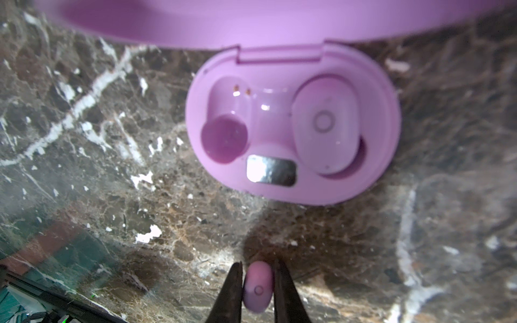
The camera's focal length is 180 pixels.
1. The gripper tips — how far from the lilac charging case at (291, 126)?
About 7.7 centimetres straight-line.
